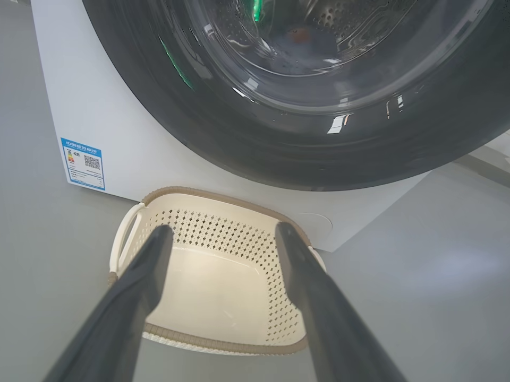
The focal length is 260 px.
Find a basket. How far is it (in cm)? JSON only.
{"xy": [224, 313], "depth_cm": 44.5}
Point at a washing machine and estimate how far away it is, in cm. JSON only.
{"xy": [189, 69], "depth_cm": 29.4}
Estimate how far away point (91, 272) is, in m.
0.422
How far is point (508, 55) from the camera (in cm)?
23.4
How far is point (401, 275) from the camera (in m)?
0.616
